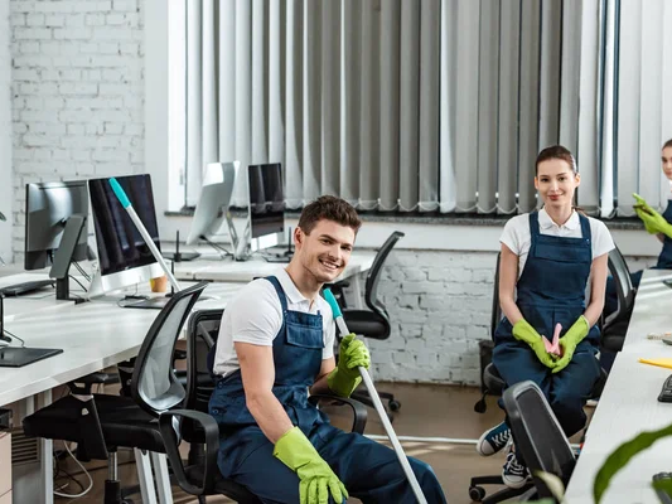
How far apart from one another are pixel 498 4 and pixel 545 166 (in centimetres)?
223

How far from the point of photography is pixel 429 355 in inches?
239

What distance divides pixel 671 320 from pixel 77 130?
380cm

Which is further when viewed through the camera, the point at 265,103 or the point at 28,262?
the point at 265,103

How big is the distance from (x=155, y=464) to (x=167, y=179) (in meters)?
2.98

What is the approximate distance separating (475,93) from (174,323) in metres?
3.05

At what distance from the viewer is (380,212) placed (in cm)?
608

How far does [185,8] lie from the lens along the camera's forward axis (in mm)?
6267

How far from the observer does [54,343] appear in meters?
3.43

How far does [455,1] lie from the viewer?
5895 millimetres

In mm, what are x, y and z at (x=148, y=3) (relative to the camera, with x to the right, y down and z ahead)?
(-1049, -1390, 6175)

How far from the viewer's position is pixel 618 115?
18.8 ft

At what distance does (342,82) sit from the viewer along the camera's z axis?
606 centimetres

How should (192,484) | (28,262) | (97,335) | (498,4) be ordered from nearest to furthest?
(192,484)
(97,335)
(28,262)
(498,4)

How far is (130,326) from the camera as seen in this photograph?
12.3 ft

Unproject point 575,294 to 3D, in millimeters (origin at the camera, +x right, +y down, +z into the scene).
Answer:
(842, 149, 3880)

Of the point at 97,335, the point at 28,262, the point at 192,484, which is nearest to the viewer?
the point at 192,484

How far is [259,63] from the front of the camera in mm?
6151

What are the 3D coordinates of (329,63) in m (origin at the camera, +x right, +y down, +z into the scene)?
(-0.03, -1.03, 6.04)

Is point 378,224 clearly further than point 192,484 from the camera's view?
Yes

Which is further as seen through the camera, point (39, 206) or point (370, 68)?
point (370, 68)

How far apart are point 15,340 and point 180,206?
118 inches

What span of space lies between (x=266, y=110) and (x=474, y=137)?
3.87 feet
